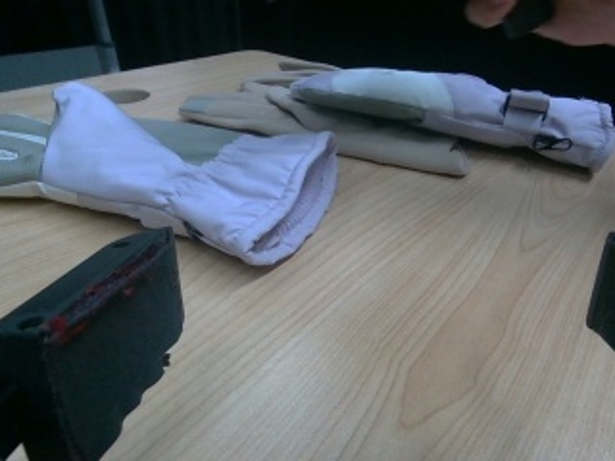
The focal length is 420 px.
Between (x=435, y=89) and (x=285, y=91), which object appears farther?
(x=285, y=91)

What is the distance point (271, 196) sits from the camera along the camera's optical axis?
20.5cm

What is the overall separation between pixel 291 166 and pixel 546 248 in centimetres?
14.7

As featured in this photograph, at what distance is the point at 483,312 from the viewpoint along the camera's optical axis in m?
0.180

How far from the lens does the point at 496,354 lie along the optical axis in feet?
0.527

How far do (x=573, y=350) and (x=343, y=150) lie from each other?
20.6 centimetres

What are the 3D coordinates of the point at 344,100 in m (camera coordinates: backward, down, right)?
(-0.318, -0.099, 0.029)

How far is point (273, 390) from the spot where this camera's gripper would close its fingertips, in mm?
70

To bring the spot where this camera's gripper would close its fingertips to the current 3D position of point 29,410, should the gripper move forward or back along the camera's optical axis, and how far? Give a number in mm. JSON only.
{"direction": "back", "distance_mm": 51}

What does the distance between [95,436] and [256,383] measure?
0.089m

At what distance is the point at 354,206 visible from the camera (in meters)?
0.254

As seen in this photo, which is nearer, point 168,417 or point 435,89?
point 168,417

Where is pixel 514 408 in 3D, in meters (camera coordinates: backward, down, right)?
(-0.141, 0.063, 0.073)

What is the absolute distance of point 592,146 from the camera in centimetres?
27.7

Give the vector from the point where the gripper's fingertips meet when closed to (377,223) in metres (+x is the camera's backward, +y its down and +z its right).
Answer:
(-0.126, -0.011, 0.021)

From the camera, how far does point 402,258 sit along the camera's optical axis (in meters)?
0.212

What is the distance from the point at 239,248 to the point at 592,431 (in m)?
0.151

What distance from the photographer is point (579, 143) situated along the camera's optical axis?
0.279 meters

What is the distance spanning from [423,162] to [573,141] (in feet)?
0.355

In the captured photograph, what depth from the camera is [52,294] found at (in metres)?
0.067

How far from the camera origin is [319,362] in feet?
0.523

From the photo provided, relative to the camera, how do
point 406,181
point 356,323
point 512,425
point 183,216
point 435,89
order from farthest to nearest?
point 435,89 > point 406,181 > point 183,216 > point 356,323 > point 512,425

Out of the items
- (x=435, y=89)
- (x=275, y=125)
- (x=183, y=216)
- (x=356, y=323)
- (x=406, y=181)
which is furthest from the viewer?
(x=275, y=125)

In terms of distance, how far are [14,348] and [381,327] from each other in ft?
0.449

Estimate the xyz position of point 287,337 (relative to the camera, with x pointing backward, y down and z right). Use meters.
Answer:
(-0.170, 0.043, -0.008)

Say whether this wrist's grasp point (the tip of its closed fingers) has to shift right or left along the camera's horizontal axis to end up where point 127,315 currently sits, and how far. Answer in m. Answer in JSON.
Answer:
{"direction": "left", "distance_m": 0.051}

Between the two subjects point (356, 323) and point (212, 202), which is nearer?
point (356, 323)
